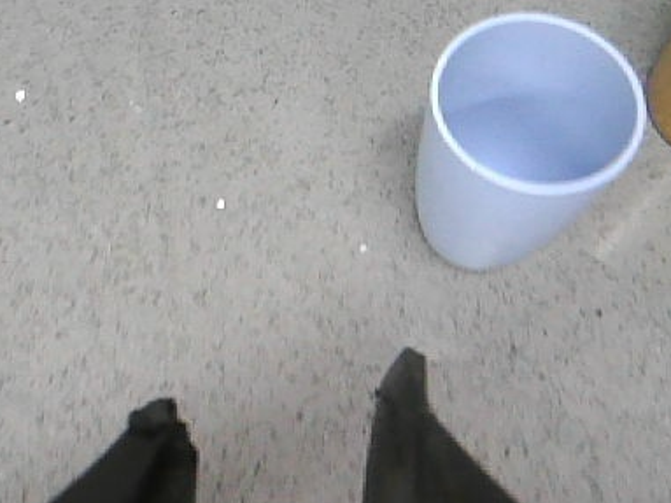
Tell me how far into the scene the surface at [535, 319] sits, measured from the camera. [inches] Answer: About 15.7 inches.
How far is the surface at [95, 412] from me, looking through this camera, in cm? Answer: About 36.8 centimeters.
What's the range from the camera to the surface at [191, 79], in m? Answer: About 0.441 meters.
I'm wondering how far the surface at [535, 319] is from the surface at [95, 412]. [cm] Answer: About 20.1 centimeters.
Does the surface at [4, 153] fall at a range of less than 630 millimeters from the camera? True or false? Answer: True.
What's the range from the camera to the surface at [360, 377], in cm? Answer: About 38.2 centimeters.
